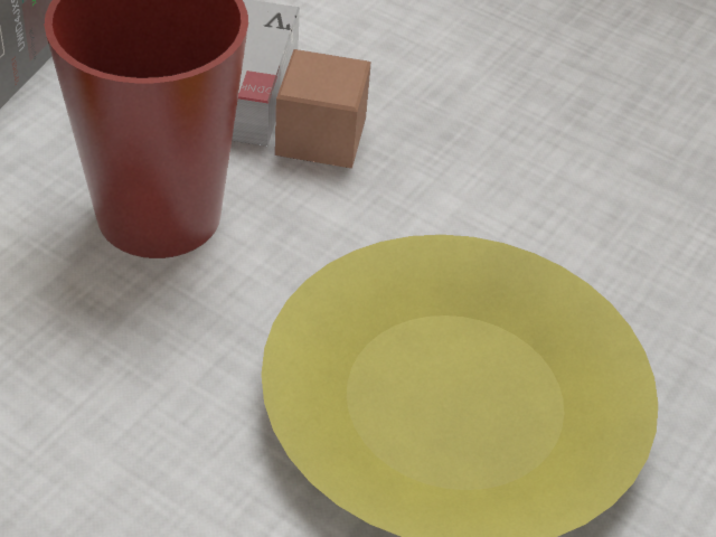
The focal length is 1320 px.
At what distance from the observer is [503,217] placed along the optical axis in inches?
23.80

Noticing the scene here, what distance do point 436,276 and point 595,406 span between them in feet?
0.289

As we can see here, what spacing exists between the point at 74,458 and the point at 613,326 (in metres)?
0.222

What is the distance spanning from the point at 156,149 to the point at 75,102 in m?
0.036

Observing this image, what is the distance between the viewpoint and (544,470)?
19.81 inches

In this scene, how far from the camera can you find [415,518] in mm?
474

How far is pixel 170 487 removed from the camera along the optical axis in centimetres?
49.3

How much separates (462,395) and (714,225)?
16.3 centimetres

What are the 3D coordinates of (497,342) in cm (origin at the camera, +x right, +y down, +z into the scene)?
(5.8, 3.1, 54.7)

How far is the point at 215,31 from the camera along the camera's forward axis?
54.7 cm

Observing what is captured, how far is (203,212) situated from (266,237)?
37 mm

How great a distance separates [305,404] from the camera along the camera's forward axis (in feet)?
1.668

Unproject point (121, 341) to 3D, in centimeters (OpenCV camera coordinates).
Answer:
(-9.7, 3.0, 54.0)

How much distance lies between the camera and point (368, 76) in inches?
24.34

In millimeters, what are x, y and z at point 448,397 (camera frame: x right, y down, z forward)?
(36, 51, 526)

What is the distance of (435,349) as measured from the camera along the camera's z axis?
0.543 meters

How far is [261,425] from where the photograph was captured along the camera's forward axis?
515mm
